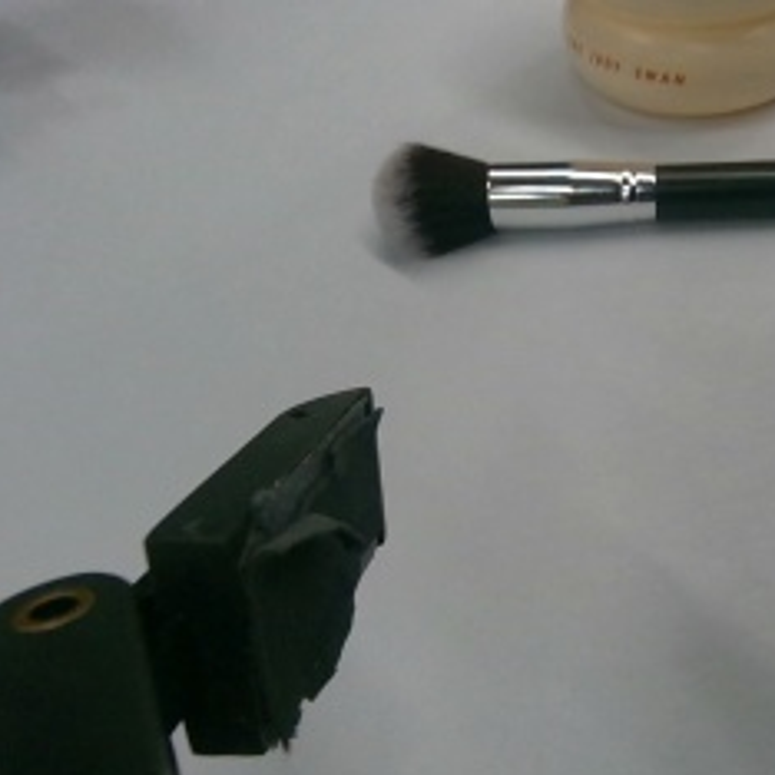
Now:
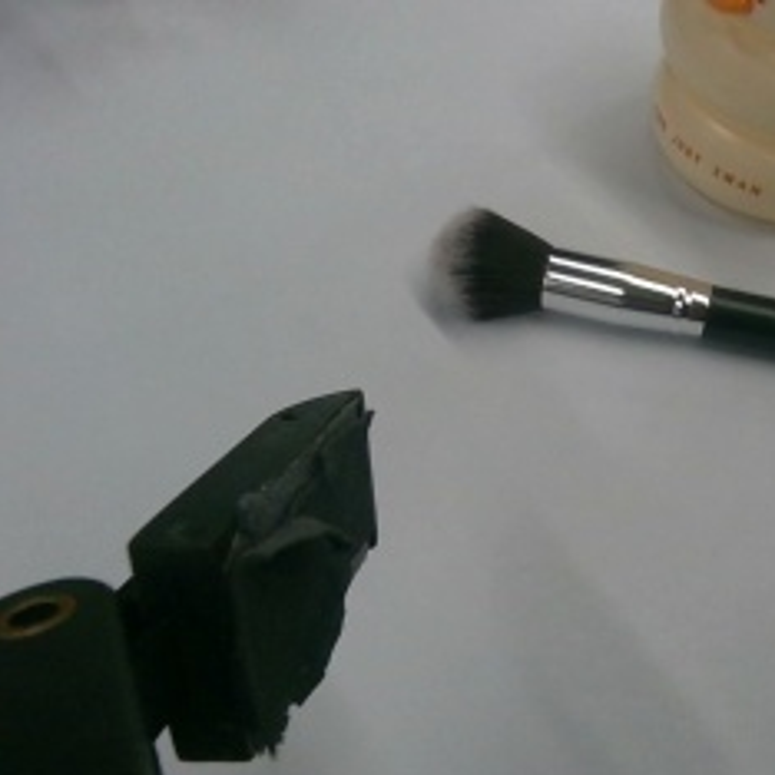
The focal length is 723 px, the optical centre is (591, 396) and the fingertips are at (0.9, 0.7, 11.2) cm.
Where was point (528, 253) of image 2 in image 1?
[467, 173]
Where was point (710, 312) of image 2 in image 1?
[658, 190]
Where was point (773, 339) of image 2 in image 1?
[726, 200]
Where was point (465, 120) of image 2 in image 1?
[390, 100]
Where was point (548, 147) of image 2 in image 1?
[473, 107]
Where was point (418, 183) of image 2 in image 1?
[354, 158]
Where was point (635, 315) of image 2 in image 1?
[585, 211]
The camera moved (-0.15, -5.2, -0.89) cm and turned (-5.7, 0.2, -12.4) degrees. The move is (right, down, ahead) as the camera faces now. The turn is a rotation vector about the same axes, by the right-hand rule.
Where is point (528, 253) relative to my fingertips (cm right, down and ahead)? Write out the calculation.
In image 1: (467, 173)
Lens distortion: small
Without the rotation = (467, 173) rotated by (5.7, -0.2, 12.4) degrees = (520, 69)
Disparity in y = 69 - 253 = -184 px
Pixels from centre = 69 - 396 = -327 px
Depth = (focal length × move down - pixels from centre × move ahead) / disparity = (723 × (-5.2) - (-327) × (-0.89)) / (-184) = (-3759.6 - 291.03) / (-184) = -4050.63 / (-184) = 22.0 cm
Right of the camera = (x - centre x) × depth / focal length = (528 - 591) × 22.0 / 723 = -1.9 cm
Down from the camera = (y - centre y) × depth / focal length = (253 - 396) × 22.0 / 723 = -4.4 cm
Offset = (right, down, depth) - fingertips = (-1.9, -4.4, 22.0) - (0.9, 0.7, 11.2) = (-2.8, -5.1, 10.8) cm
Would the fingertips close on that exact spot? no
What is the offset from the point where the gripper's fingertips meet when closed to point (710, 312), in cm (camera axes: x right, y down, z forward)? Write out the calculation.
In image 1: (658, 190)
Lens distortion: small
Without the rotation = (658, 190) rotated by (5.7, -0.2, 12.4) degrees = (710, 130)
Disparity in y = 130 - 312 = -182 px
Pixels from centre = 130 - 396 = -266 px
Depth = (focal length × move down - pixels from centre × move ahead) / disparity = (723 × (-5.2) - (-266) × (-0.89)) / (-182) = (-3759.6 - 236.74) / (-182) = -3996.34 / (-182) = 22.0 cm
Right of the camera = (x - centre x) × depth / focal length = (710 - 591) × 22.0 / 723 = 3.6 cm
Down from the camera = (y - centre y) × depth / focal length = (312 - 396) × 22.0 / 723 = -2.6 cm
Offset = (right, down, depth) - fingertips = (3.6, -2.6, 22.0) - (0.9, 0.7, 11.2) = (2.7, -3.3, 10.8) cm
Would the fingertips close on that exact spot? no
